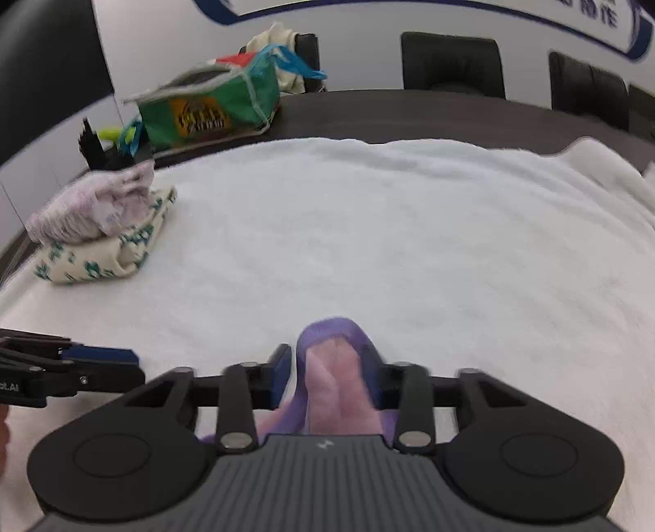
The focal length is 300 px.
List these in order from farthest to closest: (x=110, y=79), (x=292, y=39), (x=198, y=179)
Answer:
(x=110, y=79) > (x=292, y=39) > (x=198, y=179)

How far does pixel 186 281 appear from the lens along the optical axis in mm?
250

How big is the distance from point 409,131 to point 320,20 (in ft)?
6.795

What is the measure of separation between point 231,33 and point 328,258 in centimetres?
258.5

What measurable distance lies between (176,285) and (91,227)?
0.114 m

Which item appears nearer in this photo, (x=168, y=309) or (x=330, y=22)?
(x=168, y=309)

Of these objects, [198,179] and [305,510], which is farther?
[198,179]

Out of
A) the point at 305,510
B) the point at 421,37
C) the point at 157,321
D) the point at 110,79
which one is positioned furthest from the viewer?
the point at 110,79

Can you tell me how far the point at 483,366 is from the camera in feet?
0.534

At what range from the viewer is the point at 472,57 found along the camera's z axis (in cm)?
100.3

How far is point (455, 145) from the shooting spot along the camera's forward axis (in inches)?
14.23

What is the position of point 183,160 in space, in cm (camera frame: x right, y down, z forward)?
(-27.2, -22.3, 50.7)

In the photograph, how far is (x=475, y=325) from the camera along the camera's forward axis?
0.184 meters

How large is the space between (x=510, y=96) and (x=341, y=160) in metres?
2.320

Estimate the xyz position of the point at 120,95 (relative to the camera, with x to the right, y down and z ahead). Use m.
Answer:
(-1.710, -1.509, 1.763)

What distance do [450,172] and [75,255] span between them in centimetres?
43.4

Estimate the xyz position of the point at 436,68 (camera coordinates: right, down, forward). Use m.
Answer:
(0.498, -0.944, 1.085)

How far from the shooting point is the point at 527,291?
7.65 inches

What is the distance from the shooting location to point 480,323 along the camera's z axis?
18.4 centimetres

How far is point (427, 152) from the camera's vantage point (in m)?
0.356

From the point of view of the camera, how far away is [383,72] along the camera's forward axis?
189.4 cm

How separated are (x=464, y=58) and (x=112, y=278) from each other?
1511mm

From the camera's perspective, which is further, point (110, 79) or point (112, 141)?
point (110, 79)
